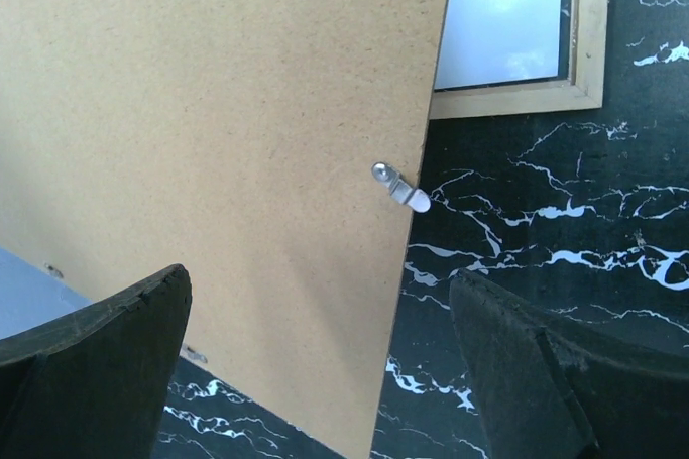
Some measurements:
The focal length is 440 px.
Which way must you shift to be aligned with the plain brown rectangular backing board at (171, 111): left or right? For the plain brown rectangular backing board at (171, 111), it's left.
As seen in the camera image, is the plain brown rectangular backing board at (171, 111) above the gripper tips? Yes.
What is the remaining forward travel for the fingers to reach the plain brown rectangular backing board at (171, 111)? Looks like 6.8 cm.
